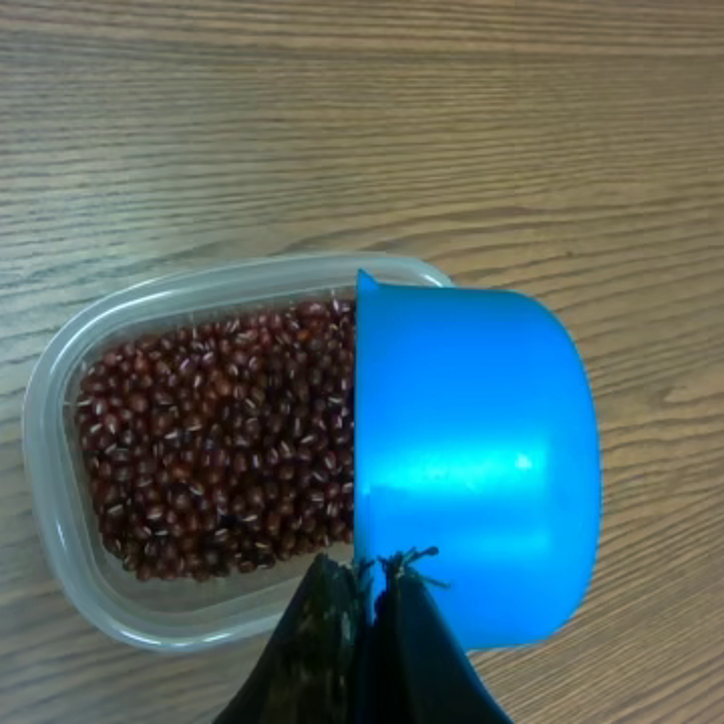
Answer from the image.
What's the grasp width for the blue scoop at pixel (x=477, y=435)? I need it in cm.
4.3 cm
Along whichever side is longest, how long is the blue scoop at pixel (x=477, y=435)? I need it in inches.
2.7 in
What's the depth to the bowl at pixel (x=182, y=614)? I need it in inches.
8.0 in
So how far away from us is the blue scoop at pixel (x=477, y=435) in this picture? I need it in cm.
10.7 cm
